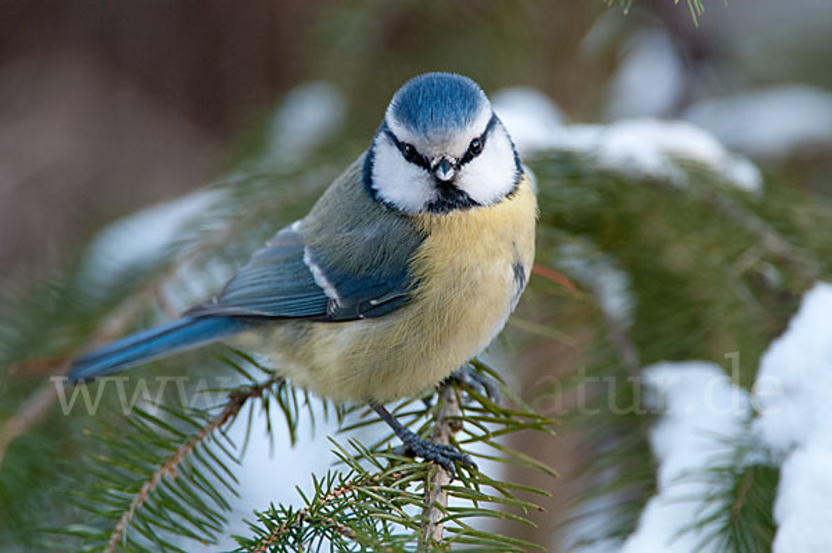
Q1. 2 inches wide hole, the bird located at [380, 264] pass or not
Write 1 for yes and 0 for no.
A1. 0

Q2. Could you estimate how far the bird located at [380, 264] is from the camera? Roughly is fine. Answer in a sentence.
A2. I'd say 10 inches.

